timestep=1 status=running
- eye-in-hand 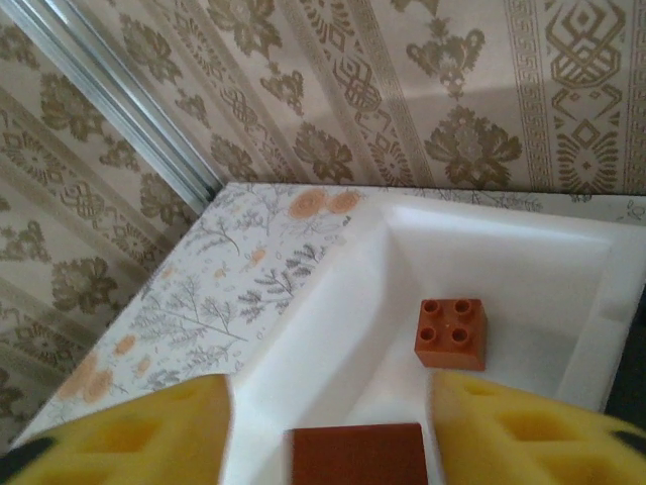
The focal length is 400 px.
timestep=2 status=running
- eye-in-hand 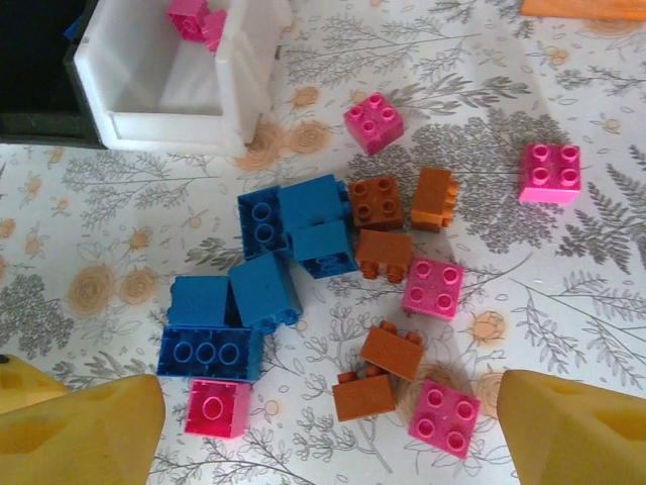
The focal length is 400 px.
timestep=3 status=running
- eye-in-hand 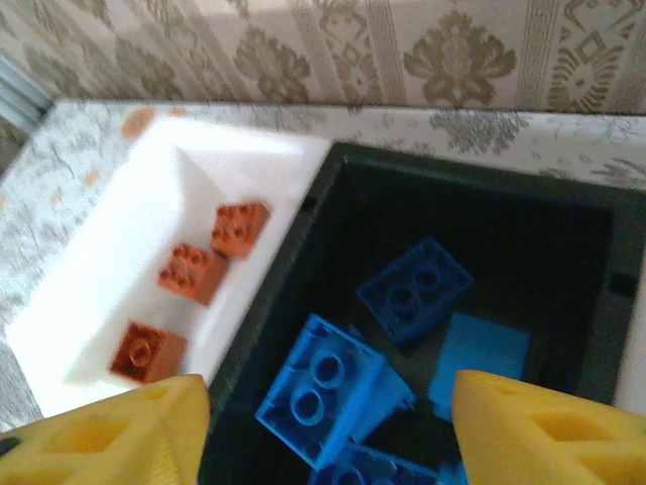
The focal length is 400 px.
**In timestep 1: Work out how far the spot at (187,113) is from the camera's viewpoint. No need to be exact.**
around 0.44 meters

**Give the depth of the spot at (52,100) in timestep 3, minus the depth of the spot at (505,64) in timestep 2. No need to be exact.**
0.19 meters

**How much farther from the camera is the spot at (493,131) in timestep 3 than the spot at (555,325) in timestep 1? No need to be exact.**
0.06 meters

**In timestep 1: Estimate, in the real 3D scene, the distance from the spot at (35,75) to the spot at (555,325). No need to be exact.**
around 0.49 meters

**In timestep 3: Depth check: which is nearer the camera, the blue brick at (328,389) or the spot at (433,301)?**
the blue brick at (328,389)

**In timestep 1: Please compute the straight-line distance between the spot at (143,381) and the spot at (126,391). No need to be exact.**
around 0.02 meters

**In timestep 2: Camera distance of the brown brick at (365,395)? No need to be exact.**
around 0.21 meters

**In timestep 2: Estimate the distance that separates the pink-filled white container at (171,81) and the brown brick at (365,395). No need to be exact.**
around 0.31 meters

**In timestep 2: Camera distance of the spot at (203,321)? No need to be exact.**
around 0.24 meters

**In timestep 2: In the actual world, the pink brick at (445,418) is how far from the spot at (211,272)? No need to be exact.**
around 0.18 meters

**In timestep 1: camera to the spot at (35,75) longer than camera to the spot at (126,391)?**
yes

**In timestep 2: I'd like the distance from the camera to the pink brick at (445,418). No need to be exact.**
around 0.21 meters

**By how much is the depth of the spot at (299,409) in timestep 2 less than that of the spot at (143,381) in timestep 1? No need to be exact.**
0.07 meters

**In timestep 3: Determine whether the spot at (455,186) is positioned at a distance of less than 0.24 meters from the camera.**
yes

